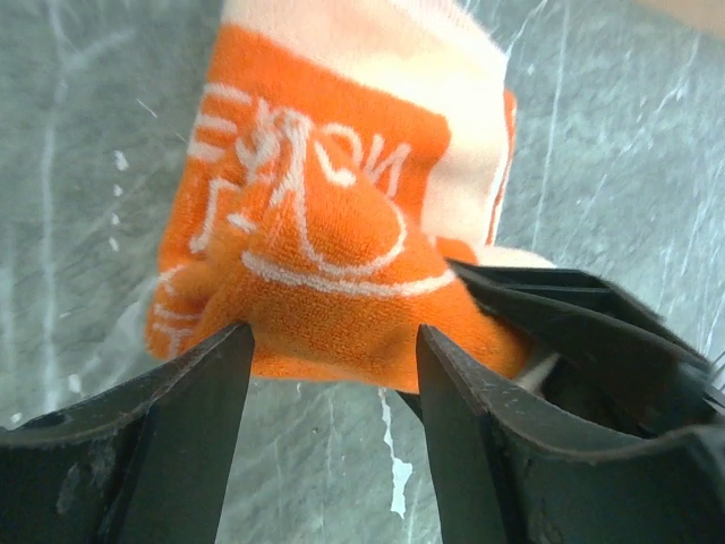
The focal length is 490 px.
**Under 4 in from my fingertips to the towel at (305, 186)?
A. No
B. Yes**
B

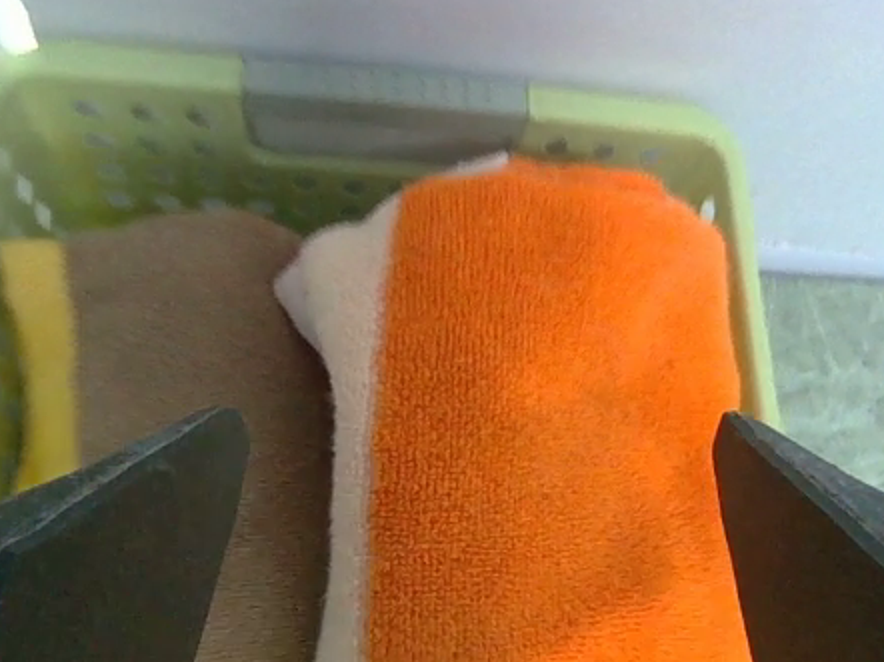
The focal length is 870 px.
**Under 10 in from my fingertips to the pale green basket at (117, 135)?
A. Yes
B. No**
A

